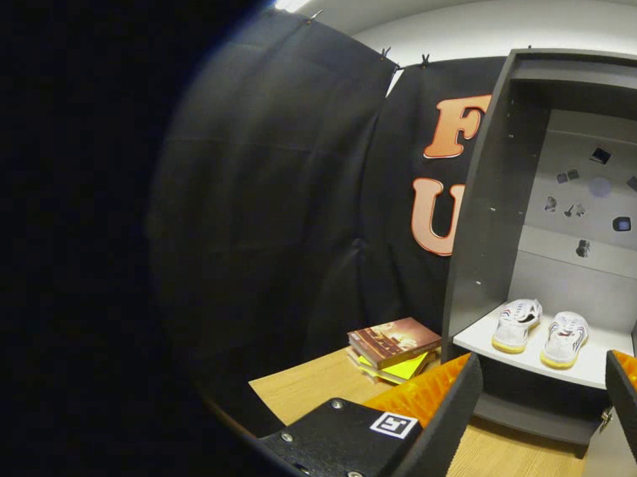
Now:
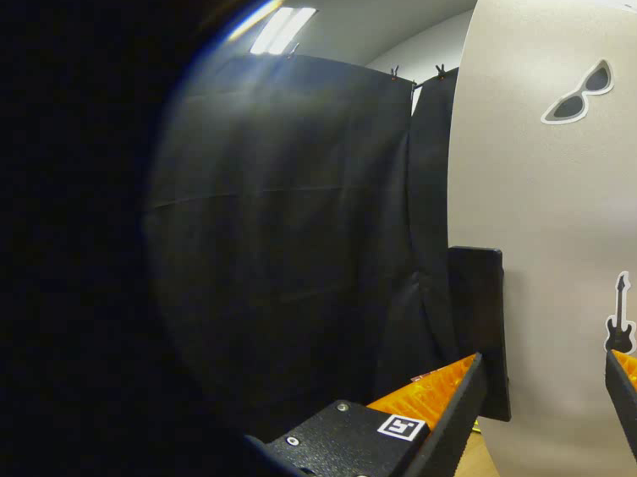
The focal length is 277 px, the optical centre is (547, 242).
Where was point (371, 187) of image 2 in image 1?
[336, 155]
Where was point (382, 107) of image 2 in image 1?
[364, 84]
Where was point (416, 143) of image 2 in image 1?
[384, 123]
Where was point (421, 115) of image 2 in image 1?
[395, 98]
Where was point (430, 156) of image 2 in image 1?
[393, 135]
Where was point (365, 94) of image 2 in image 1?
[354, 68]
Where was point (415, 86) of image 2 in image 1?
[397, 69]
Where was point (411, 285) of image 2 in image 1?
[350, 251]
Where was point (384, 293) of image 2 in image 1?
[327, 255]
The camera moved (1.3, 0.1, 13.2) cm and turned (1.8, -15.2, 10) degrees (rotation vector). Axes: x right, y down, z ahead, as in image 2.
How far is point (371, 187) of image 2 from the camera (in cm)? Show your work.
Same point in image 1: (336, 155)
Lens distortion: too large to triangulate
Estimated depth ≈ 79.3 cm
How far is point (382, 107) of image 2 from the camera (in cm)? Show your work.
Same point in image 1: (364, 84)
Lens distortion: too large to triangulate
Estimated depth ≈ 78.5 cm
